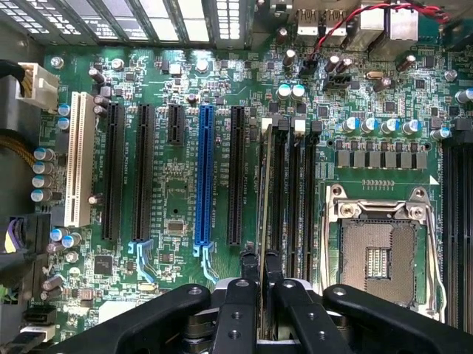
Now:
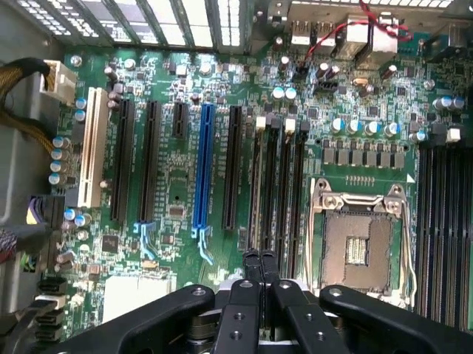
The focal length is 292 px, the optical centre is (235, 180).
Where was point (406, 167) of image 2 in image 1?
[428, 168]
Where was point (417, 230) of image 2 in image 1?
[444, 237]
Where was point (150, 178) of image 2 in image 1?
[145, 191]
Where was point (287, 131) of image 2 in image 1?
[296, 133]
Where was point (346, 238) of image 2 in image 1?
[366, 249]
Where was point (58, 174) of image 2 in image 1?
[41, 190]
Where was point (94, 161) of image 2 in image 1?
[81, 174]
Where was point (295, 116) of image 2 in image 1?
[304, 115]
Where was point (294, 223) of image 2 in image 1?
[307, 234]
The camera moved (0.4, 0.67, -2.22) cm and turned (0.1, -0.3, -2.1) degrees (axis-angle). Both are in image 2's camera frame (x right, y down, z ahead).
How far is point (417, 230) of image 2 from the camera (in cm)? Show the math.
Same point in image 1: (444, 237)
Lens distortion: small
Without the rotation = (444, 237) rotated by (-0.1, 0.3, 2.1) degrees = (444, 245)
Disparity in x = 444 - 417 = 27 px
Pixels from centre = 444 - 235 = 209 px
Depth = (focal length * move right - pixels from centre * move ahead) / disparity = (292 * 0.4 - 209 * (-2.22)) / 27 = (116.8 - (-463.98)) / 27 = 580.78 / 27 = 21.5 cm
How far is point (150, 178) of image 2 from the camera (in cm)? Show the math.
Same point in image 1: (145, 191)
Lens distortion: small
Without the rotation = (145, 191) rotated by (-0.1, 0.3, 2.1) degrees = (146, 188)
Disparity in y = 188 - 178 = 10 px
Pixels from centre = 188 - 180 = 8 px
Depth = (focal length * move down - pixels from centre * move ahead) / disparity = (292 * 0.67 - 8 * (-2.22)) / 10 = (195.64 - (-17.76)) / 10 = 213.4 / 10 = 21.3 cm
